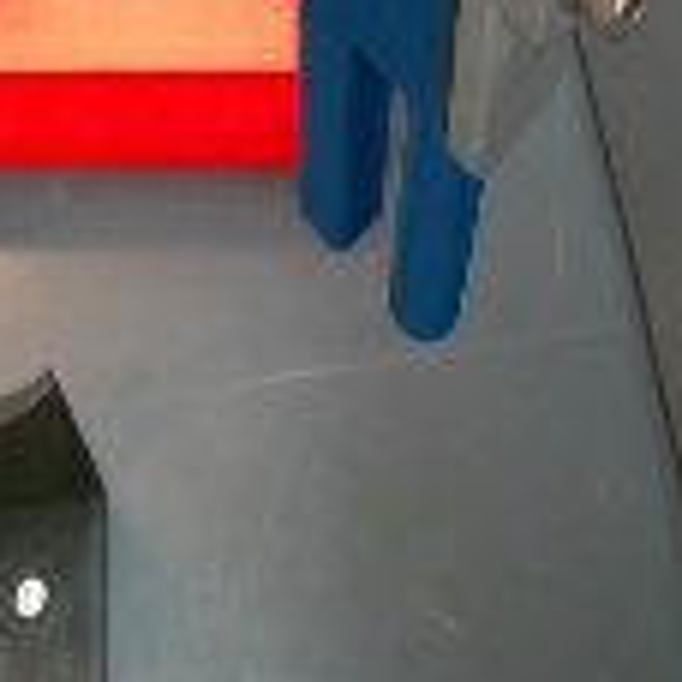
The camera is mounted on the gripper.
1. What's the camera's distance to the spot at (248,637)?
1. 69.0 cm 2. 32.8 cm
2.
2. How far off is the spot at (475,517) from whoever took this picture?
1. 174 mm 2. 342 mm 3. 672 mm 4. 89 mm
2.
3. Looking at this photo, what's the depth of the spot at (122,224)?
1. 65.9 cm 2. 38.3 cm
2.
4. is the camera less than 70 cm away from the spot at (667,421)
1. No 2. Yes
2.
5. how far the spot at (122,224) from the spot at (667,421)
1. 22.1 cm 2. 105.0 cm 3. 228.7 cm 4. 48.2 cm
1.
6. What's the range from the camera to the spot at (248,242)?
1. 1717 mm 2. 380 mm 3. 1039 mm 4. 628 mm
2.
